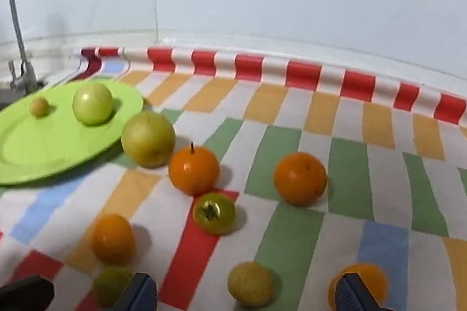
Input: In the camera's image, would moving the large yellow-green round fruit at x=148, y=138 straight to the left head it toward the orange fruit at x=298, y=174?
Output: no
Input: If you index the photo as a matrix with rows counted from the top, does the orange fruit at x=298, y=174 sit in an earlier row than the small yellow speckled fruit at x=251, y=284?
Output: yes
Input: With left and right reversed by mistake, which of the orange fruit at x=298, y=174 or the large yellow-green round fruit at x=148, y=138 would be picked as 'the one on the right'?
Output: the large yellow-green round fruit
